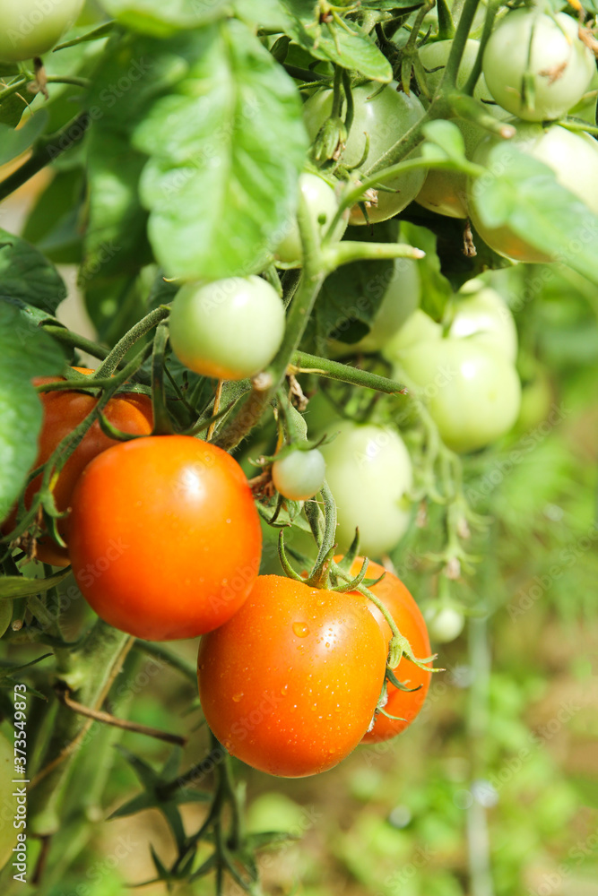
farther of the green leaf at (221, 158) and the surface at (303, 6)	surface at (303, 6)
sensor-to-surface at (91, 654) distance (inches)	20.7
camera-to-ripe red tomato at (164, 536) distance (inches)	14.7
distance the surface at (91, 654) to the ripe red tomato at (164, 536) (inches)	6.8
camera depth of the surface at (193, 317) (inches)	13.8
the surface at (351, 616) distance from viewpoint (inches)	16.9
